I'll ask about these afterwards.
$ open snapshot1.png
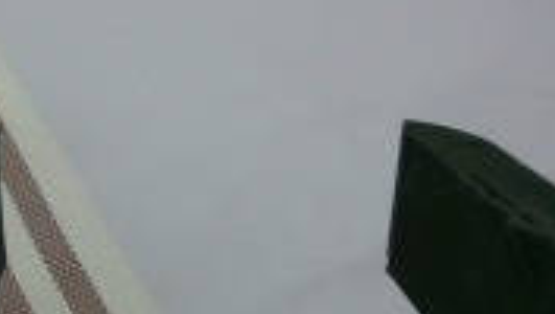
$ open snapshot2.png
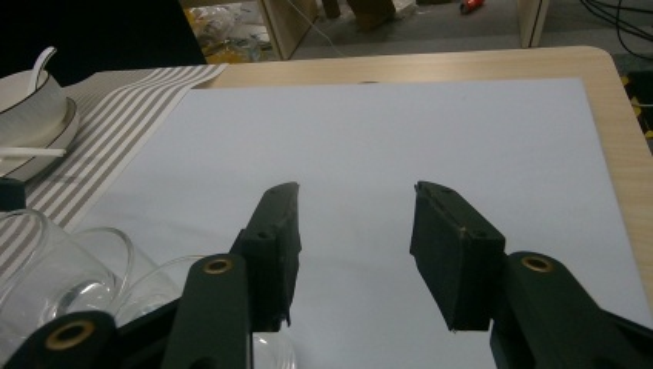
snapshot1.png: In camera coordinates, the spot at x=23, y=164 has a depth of 24.8 cm.
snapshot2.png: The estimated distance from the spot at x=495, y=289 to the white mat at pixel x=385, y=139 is 24.9 cm.
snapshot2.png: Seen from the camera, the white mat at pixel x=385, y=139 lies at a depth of 31.1 cm.
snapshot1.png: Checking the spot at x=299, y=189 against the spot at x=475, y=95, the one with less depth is the spot at x=299, y=189.
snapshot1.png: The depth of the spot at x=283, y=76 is 33.3 cm.
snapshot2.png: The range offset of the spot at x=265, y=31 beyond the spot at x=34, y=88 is 161.7 cm.
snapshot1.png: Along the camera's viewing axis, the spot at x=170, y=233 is 25.3 cm out.
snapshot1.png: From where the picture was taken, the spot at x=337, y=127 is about 32.2 cm away.
